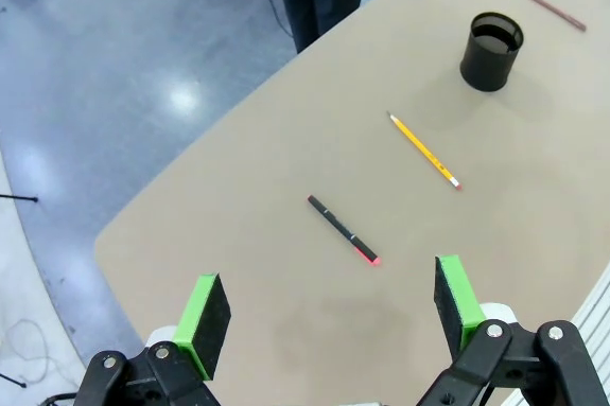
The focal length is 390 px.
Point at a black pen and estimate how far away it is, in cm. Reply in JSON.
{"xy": [356, 242], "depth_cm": 50.8}
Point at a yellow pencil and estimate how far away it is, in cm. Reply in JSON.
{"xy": [403, 128], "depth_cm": 56.6}
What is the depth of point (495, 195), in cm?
51.3
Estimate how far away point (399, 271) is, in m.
0.494
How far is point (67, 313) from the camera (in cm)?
147.6
